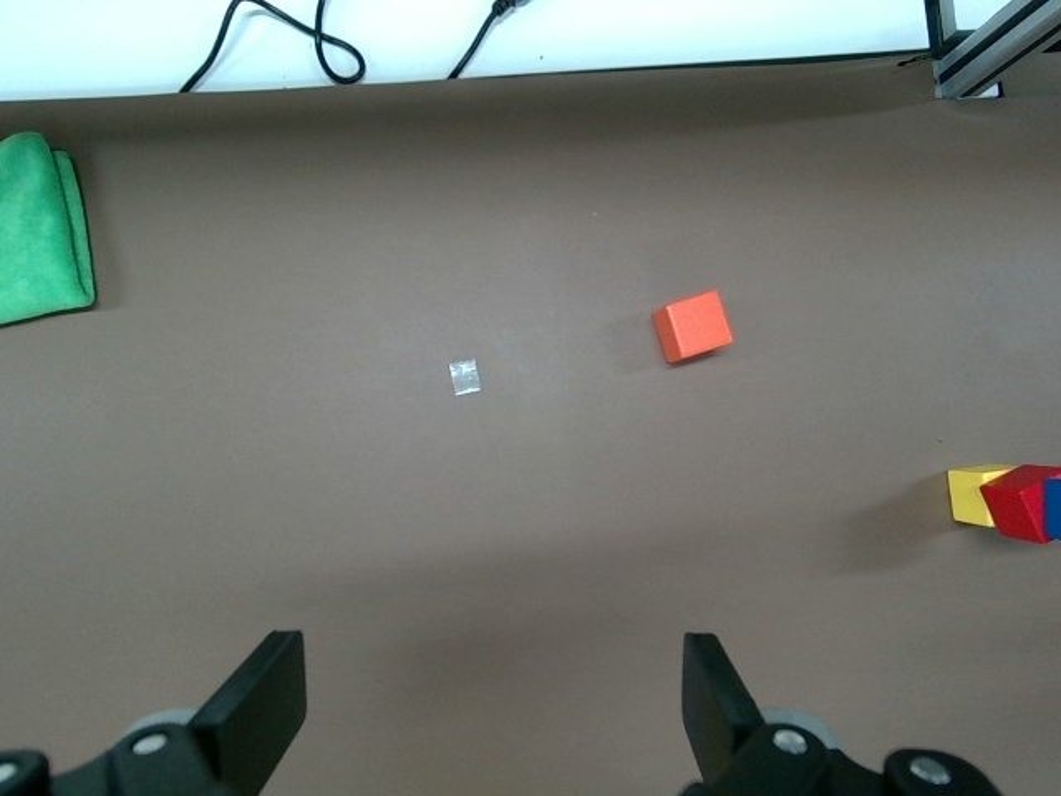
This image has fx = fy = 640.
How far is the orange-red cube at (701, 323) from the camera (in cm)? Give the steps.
Real size: about 5.9 cm
Edge pixels: (660, 337), (725, 315)
Apparent size = sqrt((725 - 660)^2 + (337 - 315)^2) = 69 px
Depth = focal length * real size / apparent size = 640 * 5.9 / 69 = 54.7 cm
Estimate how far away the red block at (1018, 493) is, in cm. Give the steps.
Real size: about 6.4 cm
Edge pixels: (1012, 535), (1022, 466)
Apparent size = sqrt((1022 - 1012)^2 + (535 - 466)^2) = 70 px
Depth = focal length * real size / apparent size = 640 * 6.4 / 70 = 58.5 cm
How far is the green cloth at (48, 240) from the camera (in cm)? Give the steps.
Real size: about 15.1 cm
Edge pixels: (48, 145), (48, 314)
Apparent size = 314 - 145 = 169 px
Depth = focal length * real size / apparent size = 640 * 15.1 / 169 = 57.2 cm
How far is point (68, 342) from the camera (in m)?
0.572
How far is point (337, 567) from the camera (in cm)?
57.9
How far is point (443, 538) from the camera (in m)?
0.587
